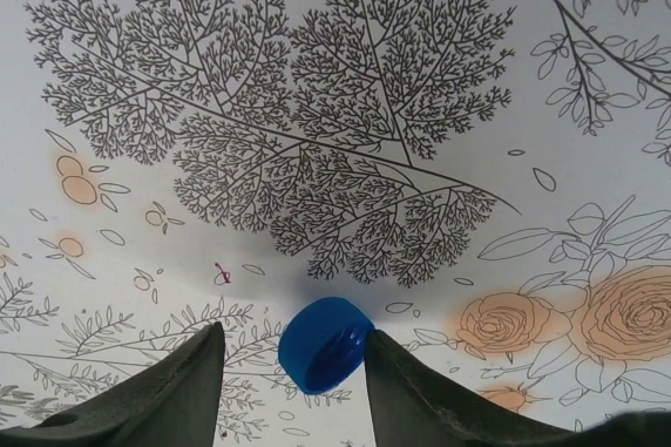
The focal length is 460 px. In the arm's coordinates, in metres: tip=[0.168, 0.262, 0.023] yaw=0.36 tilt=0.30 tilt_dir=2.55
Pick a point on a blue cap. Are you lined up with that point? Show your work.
Blue cap: pixel (326, 343)
Spot straight below the gripper: (293, 336)
Offset right in the image ~ 0.012 m
Offset up in the image ~ 0.000 m
Image right, in the arm's axes = (cos(yaw), sin(yaw)) = (cos(0.36), sin(0.36)) = (0.936, 0.352)
Image up, in the arm's axes = (-sin(yaw), cos(yaw)) = (-0.352, 0.936)
Move = offset right * image right + offset up * image up = 0.012 * (0.936, 0.352) + 0.000 * (-0.352, 0.936) = (0.011, 0.004) m
New position = tip + move = (0.168, 0.262) + (0.011, 0.004) = (0.179, 0.266) m
Length of the move = sqrt(0.011**2 + 0.004**2) = 0.012 m
Lined up (within 0.02 m)? 0.012 < 0.02, so yes
